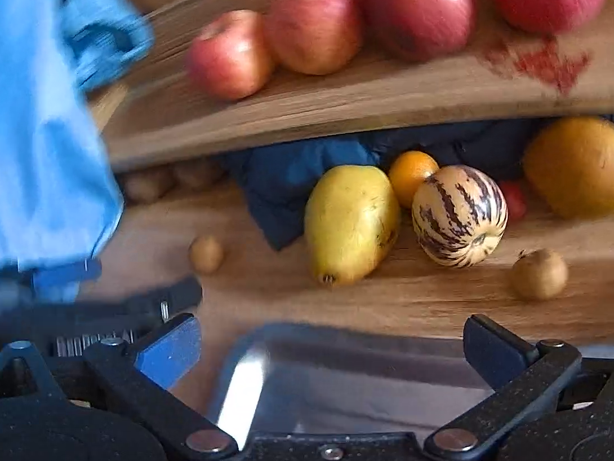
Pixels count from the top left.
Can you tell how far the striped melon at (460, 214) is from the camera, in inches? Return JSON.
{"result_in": 7.6}
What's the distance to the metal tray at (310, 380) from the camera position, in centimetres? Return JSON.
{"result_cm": 22.4}
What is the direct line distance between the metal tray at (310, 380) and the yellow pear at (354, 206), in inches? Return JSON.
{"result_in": 3.9}
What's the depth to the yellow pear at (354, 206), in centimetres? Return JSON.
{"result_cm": 22.4}
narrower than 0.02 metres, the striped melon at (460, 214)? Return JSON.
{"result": false}
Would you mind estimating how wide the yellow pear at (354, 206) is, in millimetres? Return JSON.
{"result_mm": 53}
